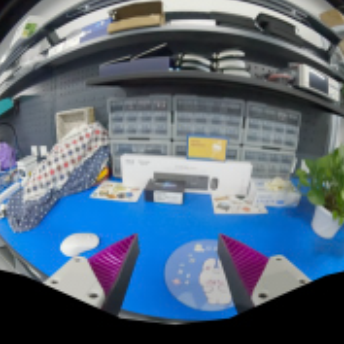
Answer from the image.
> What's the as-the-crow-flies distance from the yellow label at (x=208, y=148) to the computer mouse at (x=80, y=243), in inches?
20.7 inches
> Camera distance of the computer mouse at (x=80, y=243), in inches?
14.6 inches
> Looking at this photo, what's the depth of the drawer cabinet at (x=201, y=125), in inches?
25.7 inches
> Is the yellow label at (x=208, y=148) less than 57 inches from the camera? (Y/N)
Y
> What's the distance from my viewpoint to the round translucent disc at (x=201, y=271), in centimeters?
34.1 centimeters
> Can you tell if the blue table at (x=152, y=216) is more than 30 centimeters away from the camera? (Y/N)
Y
